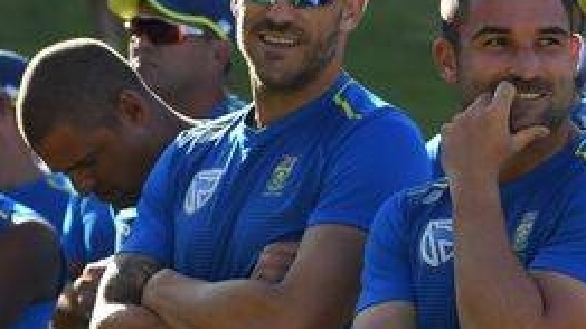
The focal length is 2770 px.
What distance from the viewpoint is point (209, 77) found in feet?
26.8

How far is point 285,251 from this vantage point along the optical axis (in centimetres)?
585

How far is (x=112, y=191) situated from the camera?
6.77 m

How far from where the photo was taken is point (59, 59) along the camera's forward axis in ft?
22.2

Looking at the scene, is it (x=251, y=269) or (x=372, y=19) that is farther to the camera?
(x=372, y=19)

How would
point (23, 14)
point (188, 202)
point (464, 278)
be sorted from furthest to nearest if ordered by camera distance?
point (23, 14) > point (188, 202) > point (464, 278)

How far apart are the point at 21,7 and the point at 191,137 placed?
64.1ft

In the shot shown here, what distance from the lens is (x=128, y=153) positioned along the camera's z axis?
6.74 meters

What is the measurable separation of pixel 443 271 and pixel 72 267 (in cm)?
309

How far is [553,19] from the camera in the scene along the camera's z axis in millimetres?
5451

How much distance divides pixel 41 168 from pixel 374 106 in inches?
134

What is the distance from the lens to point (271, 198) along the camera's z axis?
5967 mm

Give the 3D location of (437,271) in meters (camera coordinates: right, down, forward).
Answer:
(0.28, 0.21, 5.41)

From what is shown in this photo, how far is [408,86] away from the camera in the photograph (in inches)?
937

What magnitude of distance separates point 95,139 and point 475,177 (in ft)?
5.67

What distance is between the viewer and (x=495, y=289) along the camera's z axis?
5110mm

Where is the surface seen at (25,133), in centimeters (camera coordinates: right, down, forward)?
(-65, -8, 677)

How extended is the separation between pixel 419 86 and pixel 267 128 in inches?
701

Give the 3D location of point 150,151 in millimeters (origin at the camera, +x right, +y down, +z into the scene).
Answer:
(-345, -32, 6750)

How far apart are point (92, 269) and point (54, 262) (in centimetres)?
75

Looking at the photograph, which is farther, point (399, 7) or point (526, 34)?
point (399, 7)

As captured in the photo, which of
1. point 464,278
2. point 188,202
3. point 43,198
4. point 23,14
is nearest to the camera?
point 464,278

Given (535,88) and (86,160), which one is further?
(86,160)
